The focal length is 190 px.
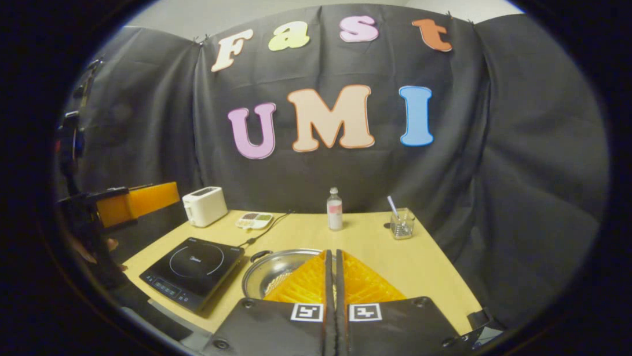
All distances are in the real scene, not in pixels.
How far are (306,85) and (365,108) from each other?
302mm

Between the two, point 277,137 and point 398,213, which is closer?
point 398,213

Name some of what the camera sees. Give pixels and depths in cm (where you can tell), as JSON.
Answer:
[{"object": "toaster", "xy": [205, 206], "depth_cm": 76.0}, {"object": "pot", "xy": [274, 268], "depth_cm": 46.0}, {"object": "glass", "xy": [402, 223]}, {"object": "cooktop", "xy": [193, 271], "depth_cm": 38.9}, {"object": "bottle", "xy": [335, 209], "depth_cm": 71.4}]

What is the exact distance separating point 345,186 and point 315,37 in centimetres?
89.1

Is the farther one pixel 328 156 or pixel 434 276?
pixel 328 156

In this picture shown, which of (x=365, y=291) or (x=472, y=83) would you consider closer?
(x=365, y=291)

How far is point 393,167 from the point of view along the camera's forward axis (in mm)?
797

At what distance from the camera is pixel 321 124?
0.81m

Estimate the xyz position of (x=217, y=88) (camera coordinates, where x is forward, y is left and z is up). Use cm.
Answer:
(87.0, 60.0, 59.0)

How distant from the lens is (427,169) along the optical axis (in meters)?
0.76

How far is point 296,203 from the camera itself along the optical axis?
3.089ft

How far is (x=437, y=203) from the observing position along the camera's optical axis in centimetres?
78.7

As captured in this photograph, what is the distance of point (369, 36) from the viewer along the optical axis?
652mm

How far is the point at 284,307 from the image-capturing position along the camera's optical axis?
0.07 m

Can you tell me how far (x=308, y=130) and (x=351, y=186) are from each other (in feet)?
1.17

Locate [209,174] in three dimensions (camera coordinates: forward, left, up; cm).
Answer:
(100.0, 64.7, 1.9)

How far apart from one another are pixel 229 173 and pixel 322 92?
27.38 inches

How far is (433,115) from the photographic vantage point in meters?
0.69
